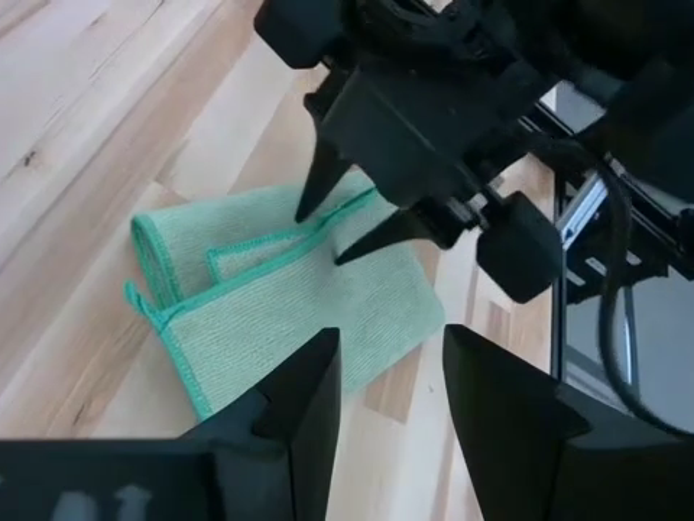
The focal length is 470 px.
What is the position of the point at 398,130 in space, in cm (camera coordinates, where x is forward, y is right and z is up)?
(17.0, 1.9, 4.7)

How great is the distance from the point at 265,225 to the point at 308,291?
0.05 metres

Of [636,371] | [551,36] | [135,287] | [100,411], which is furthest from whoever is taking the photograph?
[636,371]

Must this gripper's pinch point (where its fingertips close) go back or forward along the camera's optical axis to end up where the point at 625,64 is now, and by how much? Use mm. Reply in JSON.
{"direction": "forward", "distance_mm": 41}

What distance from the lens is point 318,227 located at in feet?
1.06

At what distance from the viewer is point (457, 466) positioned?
327mm

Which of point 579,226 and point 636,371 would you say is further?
point 636,371

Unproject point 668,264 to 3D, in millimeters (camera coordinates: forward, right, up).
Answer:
(631, 437, -5)

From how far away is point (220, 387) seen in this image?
25.2cm

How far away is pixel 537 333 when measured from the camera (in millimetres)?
432

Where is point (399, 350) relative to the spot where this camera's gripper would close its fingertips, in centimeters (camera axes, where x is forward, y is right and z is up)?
(22.5, 2.8, -4.4)

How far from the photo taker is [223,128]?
33.7 cm

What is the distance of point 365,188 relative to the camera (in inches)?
13.82

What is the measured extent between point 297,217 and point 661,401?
2335 mm

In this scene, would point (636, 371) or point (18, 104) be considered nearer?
point (18, 104)

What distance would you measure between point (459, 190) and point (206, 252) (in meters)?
0.17

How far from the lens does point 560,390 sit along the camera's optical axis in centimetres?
7.2

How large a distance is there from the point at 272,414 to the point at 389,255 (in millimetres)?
297

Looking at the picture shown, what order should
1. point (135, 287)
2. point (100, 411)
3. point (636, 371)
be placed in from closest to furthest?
point (100, 411) < point (135, 287) < point (636, 371)

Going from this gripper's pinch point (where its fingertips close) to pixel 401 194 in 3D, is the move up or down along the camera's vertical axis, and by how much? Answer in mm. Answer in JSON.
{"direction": "up", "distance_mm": 46}

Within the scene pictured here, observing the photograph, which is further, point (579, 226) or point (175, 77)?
point (579, 226)

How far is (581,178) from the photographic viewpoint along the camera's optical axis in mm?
557

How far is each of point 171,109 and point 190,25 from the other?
86 mm

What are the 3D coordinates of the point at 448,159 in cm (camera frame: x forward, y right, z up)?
(16.7, 3.6, 3.6)

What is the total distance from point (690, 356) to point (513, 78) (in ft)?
9.00

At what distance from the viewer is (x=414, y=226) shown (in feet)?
0.81

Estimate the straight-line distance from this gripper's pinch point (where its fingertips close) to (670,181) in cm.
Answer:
10.6
